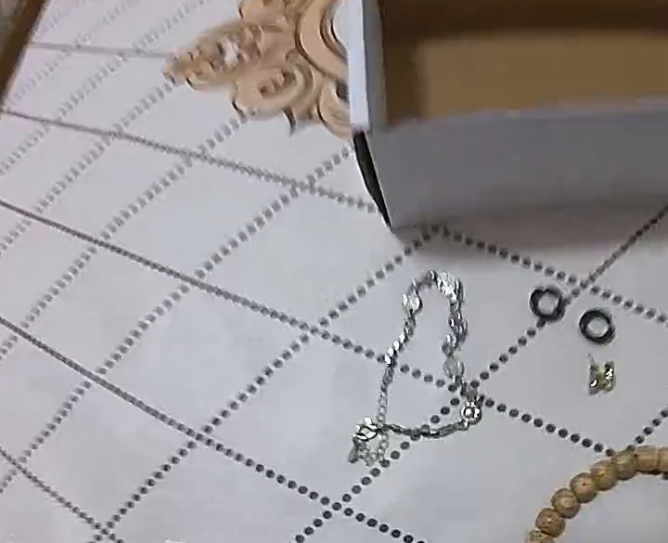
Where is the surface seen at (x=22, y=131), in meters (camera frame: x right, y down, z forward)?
(-0.209, -0.101, 0.333)

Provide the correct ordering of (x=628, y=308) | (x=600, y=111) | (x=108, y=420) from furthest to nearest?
(x=108, y=420) → (x=628, y=308) → (x=600, y=111)

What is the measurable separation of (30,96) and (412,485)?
13.92 inches

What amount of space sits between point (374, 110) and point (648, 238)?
0.125m

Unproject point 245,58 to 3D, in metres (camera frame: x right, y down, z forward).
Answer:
(-0.052, -0.120, 0.303)

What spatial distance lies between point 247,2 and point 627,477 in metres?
0.327

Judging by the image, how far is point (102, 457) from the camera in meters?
0.230

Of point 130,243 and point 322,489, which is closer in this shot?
point 322,489

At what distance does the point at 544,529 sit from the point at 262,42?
0.923 feet

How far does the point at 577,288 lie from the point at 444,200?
63mm

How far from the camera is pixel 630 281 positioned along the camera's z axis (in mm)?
207

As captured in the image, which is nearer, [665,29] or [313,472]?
[313,472]

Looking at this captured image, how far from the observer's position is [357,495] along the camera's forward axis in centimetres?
19.9

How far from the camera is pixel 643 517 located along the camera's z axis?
17.1 cm

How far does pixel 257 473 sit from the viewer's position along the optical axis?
0.694 ft

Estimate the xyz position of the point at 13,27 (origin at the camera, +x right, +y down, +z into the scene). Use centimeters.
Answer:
(-36.0, -28.3, 51.8)

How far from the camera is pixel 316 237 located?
24.5 centimetres

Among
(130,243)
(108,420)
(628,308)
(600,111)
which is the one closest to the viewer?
(600,111)

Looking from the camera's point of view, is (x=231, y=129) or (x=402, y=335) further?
(x=231, y=129)

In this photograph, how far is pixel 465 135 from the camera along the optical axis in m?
0.176

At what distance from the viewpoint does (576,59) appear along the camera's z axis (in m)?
0.253

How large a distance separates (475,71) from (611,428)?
17.6 cm

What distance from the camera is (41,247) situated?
0.939ft
